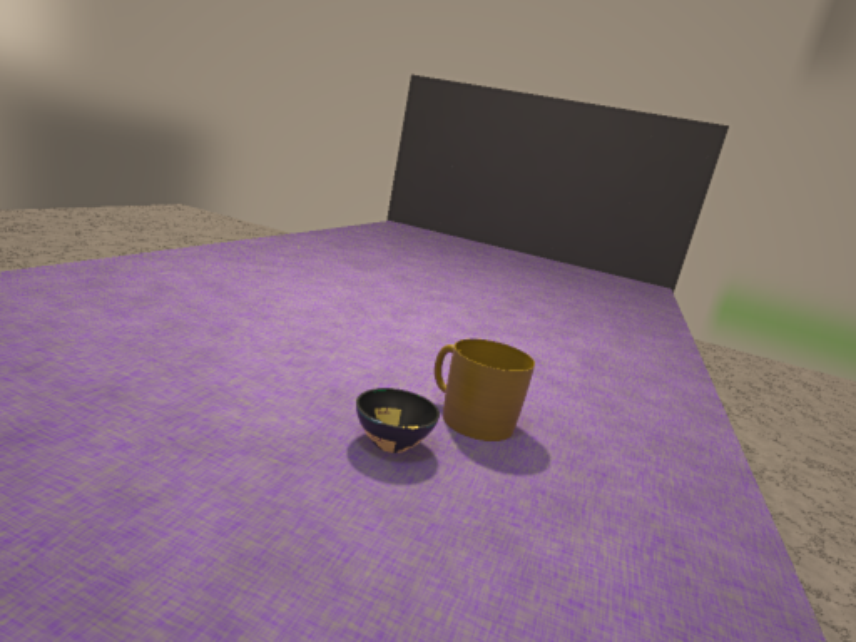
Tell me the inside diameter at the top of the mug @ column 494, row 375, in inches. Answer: Roughly 3.6 in.
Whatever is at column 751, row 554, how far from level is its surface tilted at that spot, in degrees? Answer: Roughly 0 deg.
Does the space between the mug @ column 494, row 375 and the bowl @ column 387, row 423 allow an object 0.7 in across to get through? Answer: Yes.
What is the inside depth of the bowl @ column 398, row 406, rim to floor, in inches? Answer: Roughly 1.6 in.
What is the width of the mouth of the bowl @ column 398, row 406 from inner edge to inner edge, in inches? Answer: Roughly 3.2 in.
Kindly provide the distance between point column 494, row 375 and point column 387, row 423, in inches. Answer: Roughly 5.2 in.
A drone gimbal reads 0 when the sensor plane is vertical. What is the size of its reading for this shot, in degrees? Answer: Roughly 17 deg.
